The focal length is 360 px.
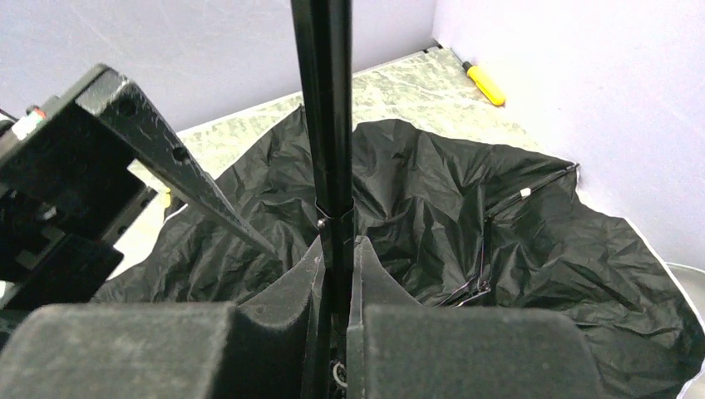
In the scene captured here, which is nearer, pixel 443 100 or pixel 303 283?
pixel 303 283

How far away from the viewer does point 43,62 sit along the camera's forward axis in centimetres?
45.4

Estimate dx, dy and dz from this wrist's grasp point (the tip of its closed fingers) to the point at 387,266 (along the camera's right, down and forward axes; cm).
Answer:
(3.8, 5.9, 25.9)

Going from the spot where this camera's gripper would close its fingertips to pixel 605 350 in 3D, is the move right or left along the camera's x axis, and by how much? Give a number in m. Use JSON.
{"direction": "right", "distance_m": 0.220}

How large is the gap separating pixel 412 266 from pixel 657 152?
0.276 m

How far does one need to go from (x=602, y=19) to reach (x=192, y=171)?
0.415 meters

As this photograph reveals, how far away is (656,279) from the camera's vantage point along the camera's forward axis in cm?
32.7

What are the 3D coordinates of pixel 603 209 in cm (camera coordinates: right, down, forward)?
(30.3, 1.5, 44.5)

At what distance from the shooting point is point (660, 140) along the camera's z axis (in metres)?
0.353

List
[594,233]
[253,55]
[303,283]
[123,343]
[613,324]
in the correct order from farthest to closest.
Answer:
[253,55] → [594,233] → [613,324] → [303,283] → [123,343]

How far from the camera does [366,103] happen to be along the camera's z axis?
0.574m

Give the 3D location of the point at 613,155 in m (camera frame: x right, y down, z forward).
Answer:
(0.291, -0.049, 0.408)

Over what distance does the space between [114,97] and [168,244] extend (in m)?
0.349

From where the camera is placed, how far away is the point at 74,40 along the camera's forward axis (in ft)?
1.471

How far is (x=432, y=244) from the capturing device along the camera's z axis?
1.367 ft

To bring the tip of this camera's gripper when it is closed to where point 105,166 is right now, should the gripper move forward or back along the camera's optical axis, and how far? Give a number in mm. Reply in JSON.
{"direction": "forward", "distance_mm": 29}

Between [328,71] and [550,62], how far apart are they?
477 mm

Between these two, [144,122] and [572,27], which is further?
[572,27]

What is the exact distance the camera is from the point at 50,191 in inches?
6.34

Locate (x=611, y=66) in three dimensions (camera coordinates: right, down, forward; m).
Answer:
(0.264, -0.137, 0.373)

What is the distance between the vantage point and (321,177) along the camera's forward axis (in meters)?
0.082

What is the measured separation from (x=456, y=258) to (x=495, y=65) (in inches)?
12.72

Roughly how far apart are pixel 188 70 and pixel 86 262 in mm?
425

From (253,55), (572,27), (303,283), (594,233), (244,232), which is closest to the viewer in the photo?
(303,283)

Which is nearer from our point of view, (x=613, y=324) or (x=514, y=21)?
(x=613, y=324)

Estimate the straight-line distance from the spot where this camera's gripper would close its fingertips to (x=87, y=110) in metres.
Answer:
0.122

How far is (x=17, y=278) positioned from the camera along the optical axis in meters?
0.167
